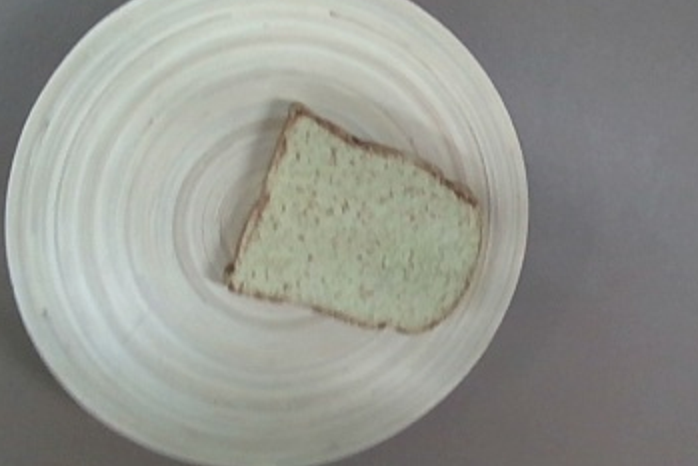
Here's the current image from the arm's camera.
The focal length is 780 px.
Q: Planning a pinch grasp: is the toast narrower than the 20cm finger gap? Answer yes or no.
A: yes
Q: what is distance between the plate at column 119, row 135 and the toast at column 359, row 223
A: 14.2cm
